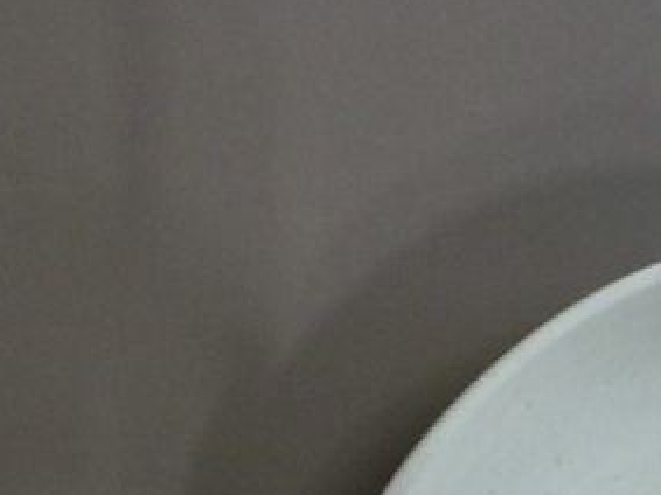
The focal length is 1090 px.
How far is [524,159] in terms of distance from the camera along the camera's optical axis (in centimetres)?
20.5

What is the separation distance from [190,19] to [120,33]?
12 mm

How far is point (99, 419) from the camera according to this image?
0.18m

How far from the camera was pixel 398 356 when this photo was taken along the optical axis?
199mm

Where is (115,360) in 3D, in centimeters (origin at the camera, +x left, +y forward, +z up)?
(3.6, 18.4, -1.9)

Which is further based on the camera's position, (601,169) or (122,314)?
(601,169)

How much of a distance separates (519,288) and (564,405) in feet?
0.08

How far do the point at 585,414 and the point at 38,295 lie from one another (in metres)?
0.10

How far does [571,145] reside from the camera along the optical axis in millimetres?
208

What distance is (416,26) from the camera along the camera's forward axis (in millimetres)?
198

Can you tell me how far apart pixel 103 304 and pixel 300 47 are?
2.22 inches

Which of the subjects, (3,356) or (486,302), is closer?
(3,356)

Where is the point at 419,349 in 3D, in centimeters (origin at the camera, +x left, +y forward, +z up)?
(-1.6, 20.0, -1.9)

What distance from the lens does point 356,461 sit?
197 millimetres

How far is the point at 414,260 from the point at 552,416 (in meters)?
0.04

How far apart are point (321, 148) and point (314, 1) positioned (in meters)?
0.03

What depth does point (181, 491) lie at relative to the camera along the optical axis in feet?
0.62

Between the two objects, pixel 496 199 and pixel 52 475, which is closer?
pixel 52 475

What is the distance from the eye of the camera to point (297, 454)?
19.4 cm

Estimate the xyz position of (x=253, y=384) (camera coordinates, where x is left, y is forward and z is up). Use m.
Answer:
(0.014, 0.191, -0.024)

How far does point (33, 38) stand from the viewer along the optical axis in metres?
0.18
